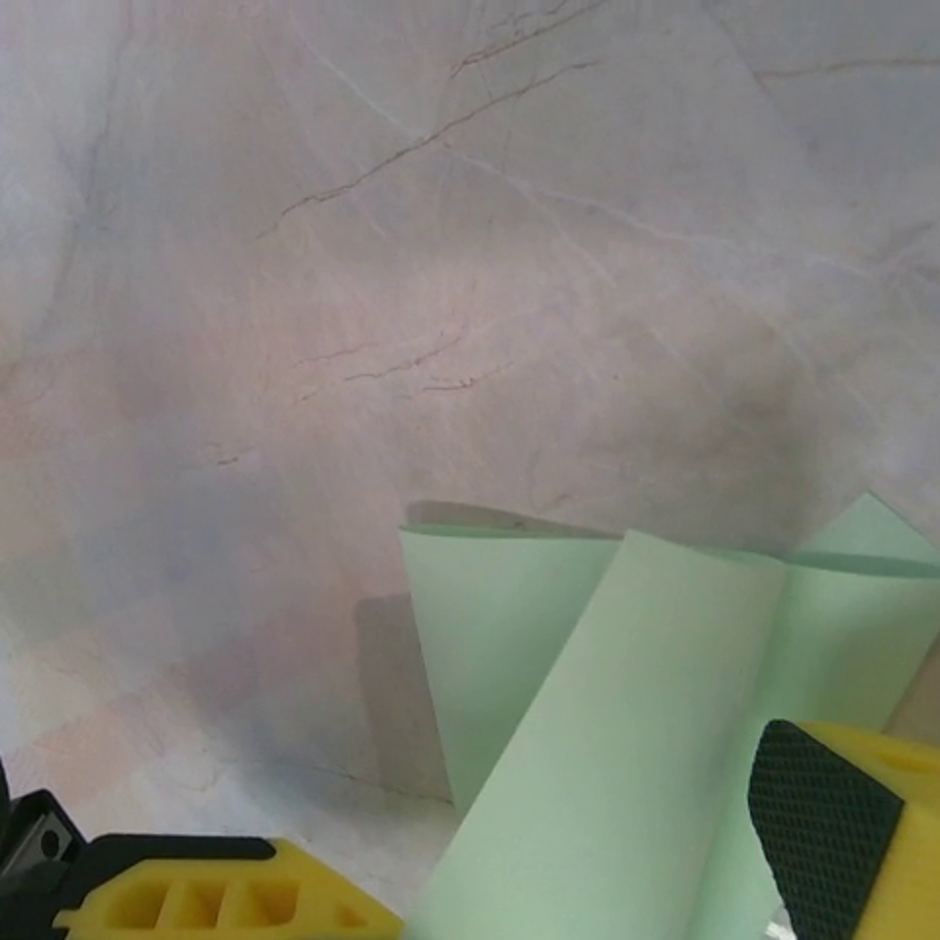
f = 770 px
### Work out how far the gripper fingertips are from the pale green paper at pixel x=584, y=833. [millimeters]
Approximately 38 mm.

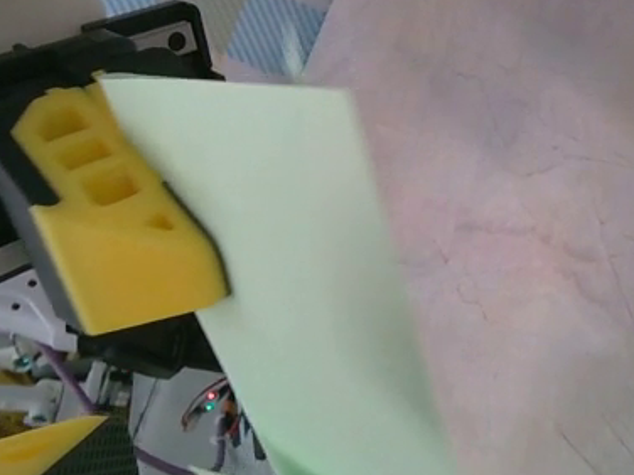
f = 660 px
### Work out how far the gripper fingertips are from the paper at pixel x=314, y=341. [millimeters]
Approximately 32 mm.

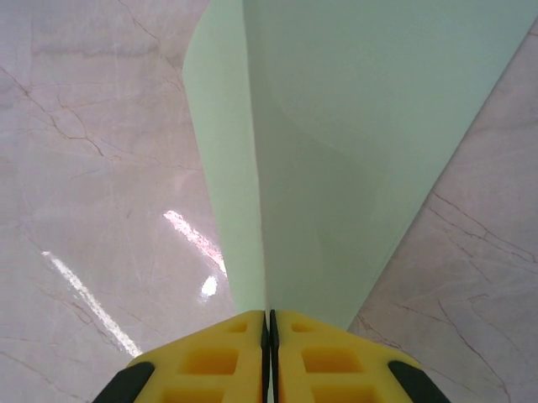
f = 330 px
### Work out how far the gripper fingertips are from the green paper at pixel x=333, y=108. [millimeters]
Approximately 68 mm.

